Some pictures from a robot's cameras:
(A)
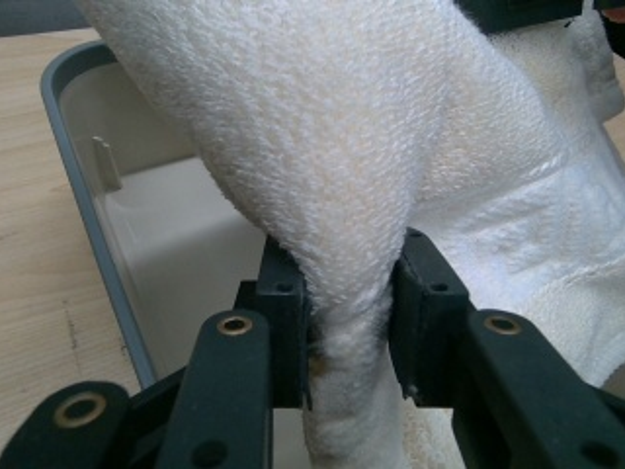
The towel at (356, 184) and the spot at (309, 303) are 2.5 centimetres apart.
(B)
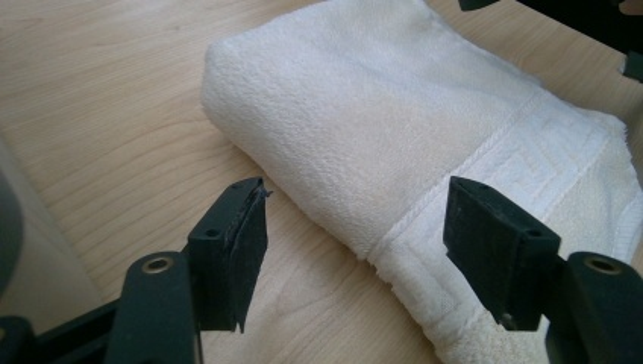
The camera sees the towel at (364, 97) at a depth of 16.1 centimetres.
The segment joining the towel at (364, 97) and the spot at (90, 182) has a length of 15.1 centimetres.
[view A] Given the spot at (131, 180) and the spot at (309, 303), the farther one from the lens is the spot at (131, 180).
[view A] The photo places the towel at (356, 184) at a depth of 8.3 centimetres.
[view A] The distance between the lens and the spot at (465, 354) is 7.0 centimetres.
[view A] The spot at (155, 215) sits 25.8 centimetres from the camera.
